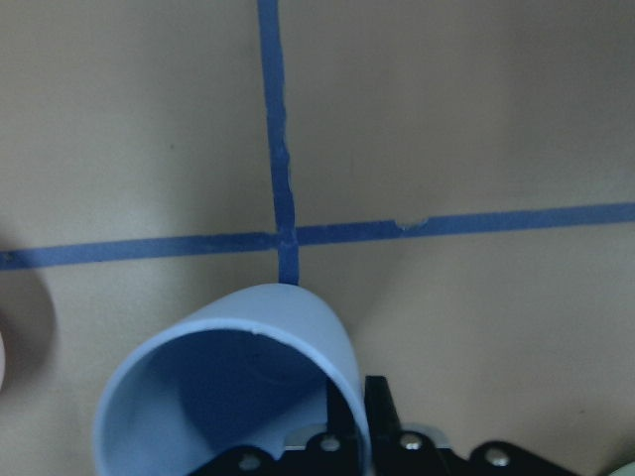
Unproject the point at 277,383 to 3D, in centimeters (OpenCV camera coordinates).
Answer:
(-2.4, 7.8, 24.6)

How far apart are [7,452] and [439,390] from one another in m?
0.23

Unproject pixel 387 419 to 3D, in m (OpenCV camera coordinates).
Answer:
(0.018, 0.051, 0.127)

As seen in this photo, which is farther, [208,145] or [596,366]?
[596,366]

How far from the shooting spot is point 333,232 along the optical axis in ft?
0.72

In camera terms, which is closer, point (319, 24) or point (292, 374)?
point (319, 24)

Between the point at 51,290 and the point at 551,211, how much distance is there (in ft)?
0.80

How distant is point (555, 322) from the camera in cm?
22.8

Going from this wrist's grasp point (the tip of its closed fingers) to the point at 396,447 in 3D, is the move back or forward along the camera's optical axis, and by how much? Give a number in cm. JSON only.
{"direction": "back", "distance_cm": 4.9}

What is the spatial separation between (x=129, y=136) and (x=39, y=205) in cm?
5.5

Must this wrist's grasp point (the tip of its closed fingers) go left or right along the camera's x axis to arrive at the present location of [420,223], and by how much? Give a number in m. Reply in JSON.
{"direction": "right", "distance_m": 0.035}

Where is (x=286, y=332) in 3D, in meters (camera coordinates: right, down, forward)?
(-0.011, 0.031, 0.148)

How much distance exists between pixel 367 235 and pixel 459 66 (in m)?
0.09

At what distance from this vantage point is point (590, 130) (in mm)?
210

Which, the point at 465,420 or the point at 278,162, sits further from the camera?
the point at 465,420

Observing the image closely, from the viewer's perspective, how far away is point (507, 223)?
0.716 feet

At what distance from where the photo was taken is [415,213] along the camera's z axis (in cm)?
21.7

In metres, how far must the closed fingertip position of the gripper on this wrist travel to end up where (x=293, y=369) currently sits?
0.08

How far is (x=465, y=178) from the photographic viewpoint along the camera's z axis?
8.43 inches

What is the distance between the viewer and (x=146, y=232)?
8.57 inches

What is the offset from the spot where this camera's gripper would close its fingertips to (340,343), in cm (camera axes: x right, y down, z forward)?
(-0.4, -1.6, 2.2)

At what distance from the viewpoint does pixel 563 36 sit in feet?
0.66

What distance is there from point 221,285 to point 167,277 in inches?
1.04

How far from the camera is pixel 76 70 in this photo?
8.00 inches

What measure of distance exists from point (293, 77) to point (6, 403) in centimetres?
21.8
